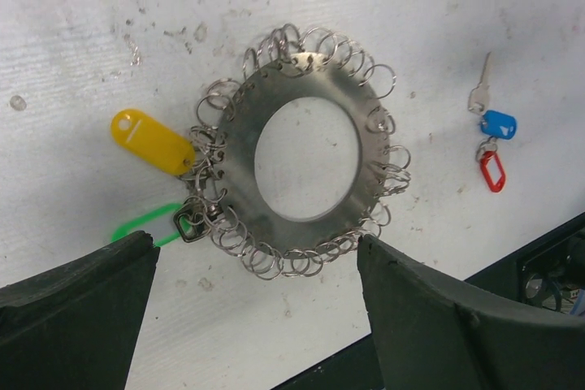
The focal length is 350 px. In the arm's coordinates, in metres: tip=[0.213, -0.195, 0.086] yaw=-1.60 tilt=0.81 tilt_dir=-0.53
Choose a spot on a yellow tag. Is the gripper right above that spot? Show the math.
Yellow tag: at (147, 138)
Going straight down, the gripper lands at: (203, 204)
Gap right in the picture: about -0.030 m
Gap up in the picture: about 0.040 m
Picture right, in the arm's axes = (cos(yaw), sin(yaw)) = (cos(-1.60), sin(-1.60)) = (-0.029, -1.000)
Picture up, in the arm's axes = (-sin(yaw), cos(yaw)) = (1.000, -0.029)
Move = gap right * picture right + gap up * picture up = -0.030 * (-0.029, -1.000) + 0.040 * (1.000, -0.029) = (0.041, 0.029) m
Goal = tip + move = (0.213, -0.195) + (0.041, 0.029) = (0.254, -0.166) m
Distance to move = sqrt(0.041^2 + 0.029^2) = 0.050 m
Lined up (within 0.02 m)? 0.050 >= 0.02, so no
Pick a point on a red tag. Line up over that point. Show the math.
Red tag: at (491, 166)
Going straight down, the gripper lands at: (203, 204)
Gap right in the picture: about 0.280 m
Gap up in the picture: about 0.012 m
Picture right, in the arm's axes = (cos(yaw), sin(yaw)) = (cos(-1.60), sin(-1.60)) = (-0.029, -1.000)
Picture up, in the arm's axes = (-sin(yaw), cos(yaw)) = (1.000, -0.029)
Move = gap right * picture right + gap up * picture up = 0.280 * (-0.029, -1.000) + 0.012 * (1.000, -0.029) = (0.004, -0.280) m
Goal = tip + move = (0.213, -0.195) + (0.004, -0.280) = (0.217, -0.475) m
Distance to move = sqrt(0.004^2 + (-0.280)^2) = 0.280 m
Lined up to begin with (within 0.02 m)? 0.280 >= 0.02, so no
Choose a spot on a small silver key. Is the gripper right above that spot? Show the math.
Small silver key: at (479, 97)
Going straight down, the gripper lands at: (203, 204)
Gap right in the picture: about 0.250 m
Gap up in the picture: about 0.074 m
Picture right, in the arm's axes = (cos(yaw), sin(yaw)) = (cos(-1.60), sin(-1.60)) = (-0.029, -1.000)
Picture up, in the arm's axes = (-sin(yaw), cos(yaw)) = (1.000, -0.029)
Move = gap right * picture right + gap up * picture up = 0.250 * (-0.029, -1.000) + 0.074 * (1.000, -0.029) = (0.067, -0.252) m
Goal = tip + move = (0.213, -0.195) + (0.067, -0.252) = (0.280, -0.447) m
Distance to move = sqrt(0.067^2 + (-0.252)^2) = 0.261 m
Lined up (within 0.02 m)? 0.261 >= 0.02, so no
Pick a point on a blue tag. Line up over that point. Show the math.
Blue tag: at (499, 123)
Going straight down, the gripper lands at: (203, 204)
Gap right in the picture: about 0.277 m
Gap up in the picture: about 0.052 m
Picture right, in the arm's axes = (cos(yaw), sin(yaw)) = (cos(-1.60), sin(-1.60)) = (-0.029, -1.000)
Picture up, in the arm's axes = (-sin(yaw), cos(yaw)) = (1.000, -0.029)
Move = gap right * picture right + gap up * picture up = 0.277 * (-0.029, -1.000) + 0.052 * (1.000, -0.029) = (0.044, -0.279) m
Goal = tip + move = (0.213, -0.195) + (0.044, -0.279) = (0.257, -0.474) m
Distance to move = sqrt(0.044^2 + (-0.279)^2) = 0.282 m
Lined up to begin with (within 0.02 m)? 0.282 >= 0.02, so no
